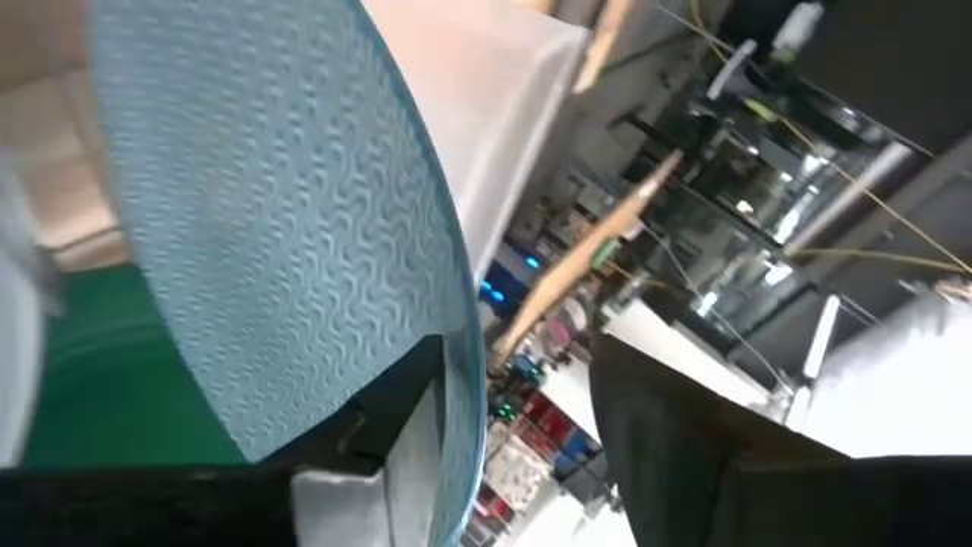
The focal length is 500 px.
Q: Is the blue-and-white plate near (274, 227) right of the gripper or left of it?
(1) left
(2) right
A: (1)
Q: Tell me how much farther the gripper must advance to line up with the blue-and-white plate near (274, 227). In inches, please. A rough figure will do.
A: 1 inch
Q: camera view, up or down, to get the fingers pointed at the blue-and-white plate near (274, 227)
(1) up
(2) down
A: (1)
